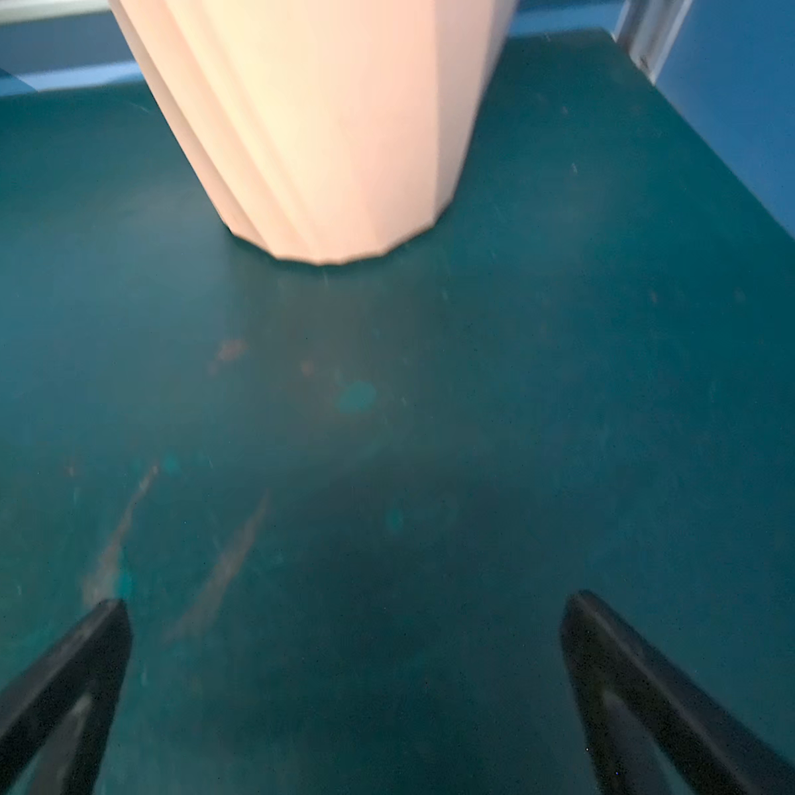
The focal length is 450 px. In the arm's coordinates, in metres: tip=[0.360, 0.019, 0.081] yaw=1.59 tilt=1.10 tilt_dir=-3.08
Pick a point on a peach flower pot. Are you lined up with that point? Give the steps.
Peach flower pot: pixel (326, 124)
Going straight down, the gripper lands at: (342, 655)
Gap right in the picture ≈ 0.001 m
Gap up in the picture ≈ 0.157 m
Picture right, in the arm's axes = (cos(yaw), sin(yaw)) = (cos(1.59), sin(1.59)) = (-0.019, 1.000)
Picture up, in the arm's axes = (-sin(yaw), cos(yaw)) = (-1.000, -0.019)
Move = gap right × picture right + gap up × picture up = 0.001 × (-0.019, 1.000) + 0.157 × (-1.000, -0.019) = (-0.157, -0.002) m
New position = tip + move = (0.360, 0.019) + (-0.157, -0.002) = (0.203, 0.017) m
Length of the move = √((-0.157)² + (-0.002)²) = 0.157 m
Lined up (within 0.02 m)? 0.157 ≥ 0.02, so no
